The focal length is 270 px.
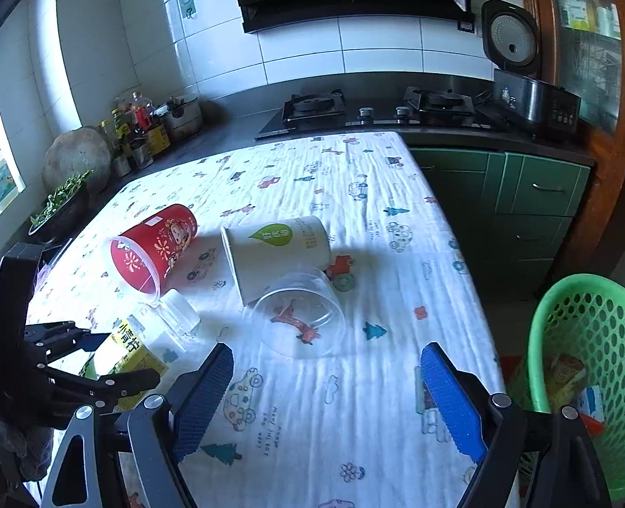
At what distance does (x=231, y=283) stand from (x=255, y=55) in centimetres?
109.1

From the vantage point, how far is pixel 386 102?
886mm

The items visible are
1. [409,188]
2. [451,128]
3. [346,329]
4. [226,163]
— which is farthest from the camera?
[451,128]

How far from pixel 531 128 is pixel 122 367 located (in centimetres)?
103.1

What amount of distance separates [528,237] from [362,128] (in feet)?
2.280

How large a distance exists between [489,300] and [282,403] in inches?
44.70

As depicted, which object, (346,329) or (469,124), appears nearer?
(346,329)

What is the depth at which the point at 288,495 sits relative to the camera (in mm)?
119

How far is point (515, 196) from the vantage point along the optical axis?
25.63 inches

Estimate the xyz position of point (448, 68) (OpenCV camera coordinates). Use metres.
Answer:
(0.557, -0.802, 0.840)

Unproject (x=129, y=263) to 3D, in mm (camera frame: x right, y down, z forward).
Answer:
(-230, 7, 285)

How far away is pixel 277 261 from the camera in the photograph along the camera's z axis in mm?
209

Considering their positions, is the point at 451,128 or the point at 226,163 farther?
the point at 451,128

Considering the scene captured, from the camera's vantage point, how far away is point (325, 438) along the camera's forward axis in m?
0.147

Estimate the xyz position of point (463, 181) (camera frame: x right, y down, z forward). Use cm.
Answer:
(41.7, -21.0, 65.9)

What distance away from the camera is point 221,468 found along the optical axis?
0.447 feet

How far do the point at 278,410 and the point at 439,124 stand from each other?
0.774 metres

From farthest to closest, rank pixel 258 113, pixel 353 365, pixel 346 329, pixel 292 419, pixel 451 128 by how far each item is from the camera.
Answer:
pixel 258 113
pixel 451 128
pixel 346 329
pixel 353 365
pixel 292 419

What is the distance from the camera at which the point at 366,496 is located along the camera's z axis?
0.112 meters

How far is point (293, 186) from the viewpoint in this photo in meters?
0.407

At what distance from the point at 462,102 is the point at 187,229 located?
35.30 inches

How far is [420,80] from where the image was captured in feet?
2.938

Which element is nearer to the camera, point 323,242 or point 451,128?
point 323,242
